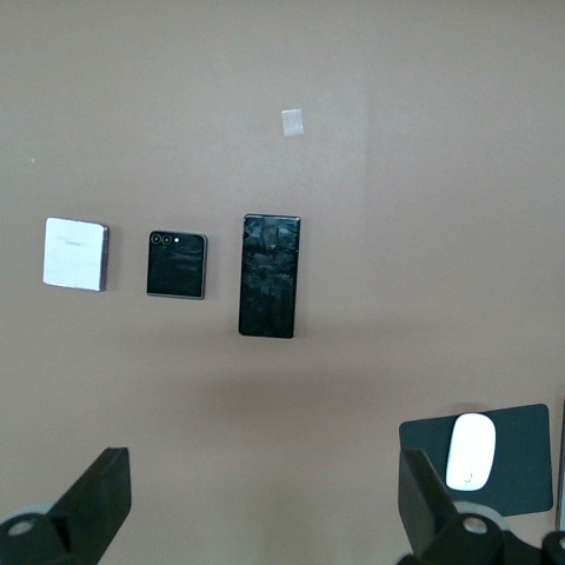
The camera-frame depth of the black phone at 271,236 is 57.5 centimeters.
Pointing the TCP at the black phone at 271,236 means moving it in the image up.
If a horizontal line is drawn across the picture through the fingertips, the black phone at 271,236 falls above it.
